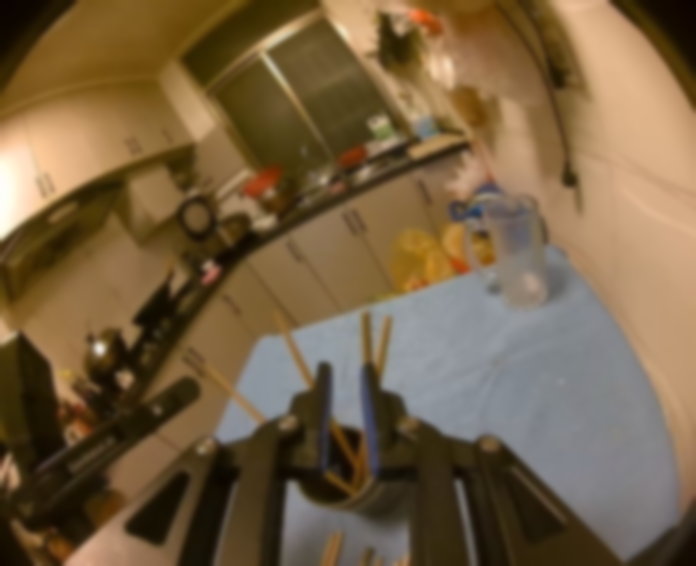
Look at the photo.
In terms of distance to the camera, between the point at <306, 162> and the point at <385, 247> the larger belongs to the point at <306, 162>.
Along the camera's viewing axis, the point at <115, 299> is 4 feet out.
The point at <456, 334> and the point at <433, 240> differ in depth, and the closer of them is the point at <456, 334>.
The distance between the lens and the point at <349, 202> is 4 feet.
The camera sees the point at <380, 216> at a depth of 4 feet.
